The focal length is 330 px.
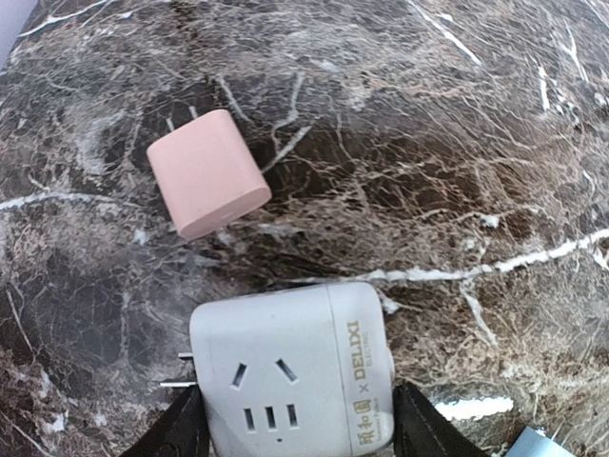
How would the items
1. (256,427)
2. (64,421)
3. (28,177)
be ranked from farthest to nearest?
(28,177) → (64,421) → (256,427)

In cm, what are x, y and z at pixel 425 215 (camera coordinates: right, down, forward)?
(6.3, -0.7, 15.1)

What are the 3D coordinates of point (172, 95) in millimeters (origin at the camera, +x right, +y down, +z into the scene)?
(-69, -74, 162)

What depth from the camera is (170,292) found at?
146 millimetres

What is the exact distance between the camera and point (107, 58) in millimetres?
169

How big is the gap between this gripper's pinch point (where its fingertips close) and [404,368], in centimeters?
6.9

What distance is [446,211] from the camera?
0.151m

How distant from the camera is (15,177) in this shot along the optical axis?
15.7 centimetres

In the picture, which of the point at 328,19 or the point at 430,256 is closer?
the point at 430,256

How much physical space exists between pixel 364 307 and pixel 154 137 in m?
0.137

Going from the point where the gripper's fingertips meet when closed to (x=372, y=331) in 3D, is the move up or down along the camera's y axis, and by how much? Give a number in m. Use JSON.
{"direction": "up", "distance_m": 0.025}

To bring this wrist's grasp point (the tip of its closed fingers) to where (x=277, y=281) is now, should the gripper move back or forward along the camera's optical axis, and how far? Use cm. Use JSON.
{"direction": "forward", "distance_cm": 5.4}

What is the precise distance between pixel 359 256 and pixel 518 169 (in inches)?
4.25

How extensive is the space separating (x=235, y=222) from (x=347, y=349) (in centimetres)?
8.5

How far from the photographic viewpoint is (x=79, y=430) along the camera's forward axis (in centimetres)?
13.3

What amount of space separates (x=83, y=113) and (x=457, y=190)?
219 mm

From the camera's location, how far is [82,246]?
0.150 metres

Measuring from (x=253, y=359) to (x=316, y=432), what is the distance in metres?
0.029

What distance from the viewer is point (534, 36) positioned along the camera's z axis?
0.562 feet

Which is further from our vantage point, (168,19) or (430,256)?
(168,19)

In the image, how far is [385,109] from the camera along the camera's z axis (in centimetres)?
16.0

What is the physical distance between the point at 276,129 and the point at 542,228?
0.158 m

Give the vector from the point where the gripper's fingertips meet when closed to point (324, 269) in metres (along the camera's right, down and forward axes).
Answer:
(0.010, -0.036, 0.055)

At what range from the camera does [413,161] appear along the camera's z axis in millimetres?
155

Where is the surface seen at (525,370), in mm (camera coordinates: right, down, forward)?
(126, 77, 137)

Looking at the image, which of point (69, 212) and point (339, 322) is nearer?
point (339, 322)

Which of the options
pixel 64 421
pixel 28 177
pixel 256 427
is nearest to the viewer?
pixel 256 427
